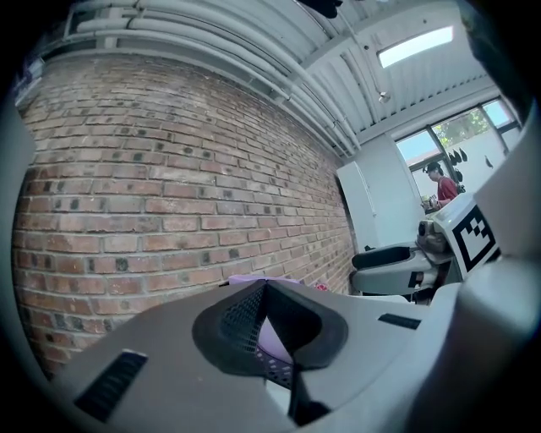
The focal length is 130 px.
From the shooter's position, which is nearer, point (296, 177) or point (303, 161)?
point (296, 177)

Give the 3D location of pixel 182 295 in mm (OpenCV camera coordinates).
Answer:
(-264, 243, 306)

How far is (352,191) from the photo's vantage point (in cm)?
137.6

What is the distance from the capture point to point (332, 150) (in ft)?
7.089

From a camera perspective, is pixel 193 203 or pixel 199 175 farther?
pixel 199 175

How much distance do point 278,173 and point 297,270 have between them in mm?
578

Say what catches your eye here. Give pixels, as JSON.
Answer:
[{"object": "folder", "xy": [273, 338]}]

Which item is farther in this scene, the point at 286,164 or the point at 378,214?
the point at 378,214

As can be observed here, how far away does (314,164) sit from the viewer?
121.9 centimetres

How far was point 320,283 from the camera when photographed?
2.483 feet

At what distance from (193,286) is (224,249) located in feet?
0.537

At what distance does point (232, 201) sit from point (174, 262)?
30.7 cm

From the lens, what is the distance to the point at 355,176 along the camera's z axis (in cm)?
135.2

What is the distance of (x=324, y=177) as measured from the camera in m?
1.305

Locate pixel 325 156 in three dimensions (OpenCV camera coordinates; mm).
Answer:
(817, -865, 1648)

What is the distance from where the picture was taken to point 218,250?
42.3 cm

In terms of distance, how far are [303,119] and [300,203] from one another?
4.283ft

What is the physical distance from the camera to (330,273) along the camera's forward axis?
0.874 metres
